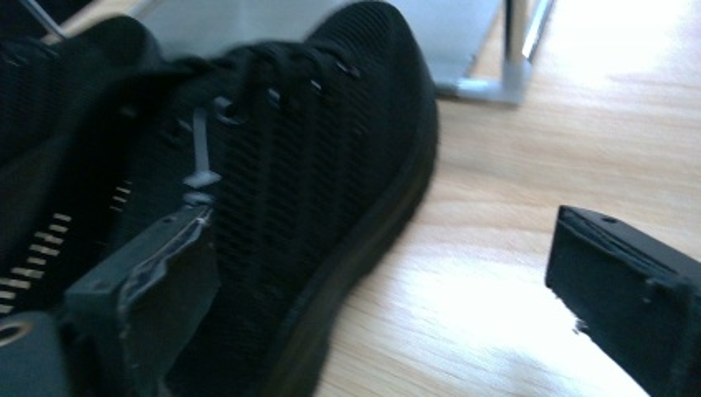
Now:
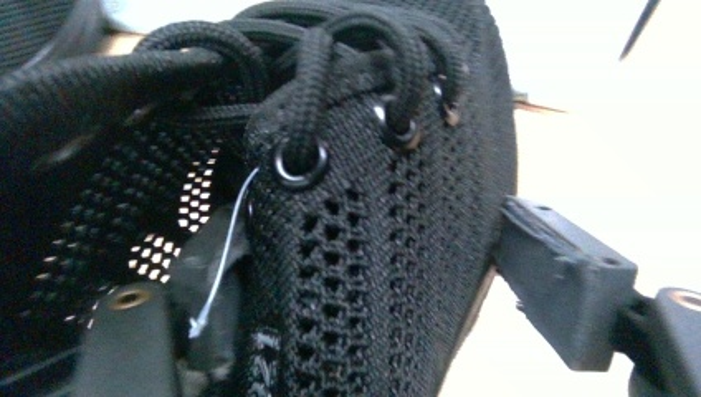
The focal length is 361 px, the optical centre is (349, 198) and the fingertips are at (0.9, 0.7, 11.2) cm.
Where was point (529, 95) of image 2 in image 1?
[459, 90]
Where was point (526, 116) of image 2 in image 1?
[458, 107]
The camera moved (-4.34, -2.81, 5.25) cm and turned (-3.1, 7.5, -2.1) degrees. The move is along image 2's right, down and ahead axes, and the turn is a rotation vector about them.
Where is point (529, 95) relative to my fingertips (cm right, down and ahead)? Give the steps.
In image 1: (459, 90)
Lens distortion: small
Corrected for the turn = (459, 90) rotated by (3.1, -7.5, 2.1) degrees = (415, 75)
Disparity in x = 415 - 529 = -114 px
Pixels from centre = 415 - 349 = 66 px
Depth = (focal length * move right - pixels from centre * move ahead) / disparity = (361 * (-4.34) - 66 * 5.25) / (-114) = (-1566.74 - 346.5) / (-114) = -1913.24 / (-114) = 16.8 cm
Right of the camera = (x - centre x) * depth / focal length = (529 - 349) * 16.8 / 361 = 8.4 cm
Down from the camera = (y - centre y) * depth / focal length = (95 - 198) * 16.8 / 361 = -4.8 cm
Offset = (right, down, depth) - fingertips = (8.4, -4.8, 16.8) - (0.9, 0.7, 11.2) = (7.5, -5.5, 5.6) cm
If I closed now, would that point be between the fingertips? no
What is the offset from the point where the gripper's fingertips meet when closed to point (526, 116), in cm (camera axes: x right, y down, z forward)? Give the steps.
In image 1: (458, 107)
Lens distortion: small
Corrected for the turn = (458, 107) rotated by (3.1, -7.5, 2.1) degrees = (413, 92)
Disparity in x = 413 - 526 = -113 px
Pixels from centre = 413 - 349 = 64 px
Depth = (focal length * move right - pixels from centre * move ahead) / disparity = (361 * (-4.34) - 64 * 5.25) / (-113) = (-1566.74 - 336) / (-113) = -1902.74 / (-113) = 16.8 cm
Right of the camera = (x - centre x) * depth / focal length = (526 - 349) * 16.8 / 361 = 8.2 cm
Down from the camera = (y - centre y) * depth / focal length = (116 - 198) * 16.8 / 361 = -3.8 cm
Offset = (right, down, depth) - fingertips = (8.2, -3.8, 16.8) - (0.9, 0.7, 11.2) = (7.3, -4.5, 5.6) cm
If I closed now, would that point be between the fingertips? no
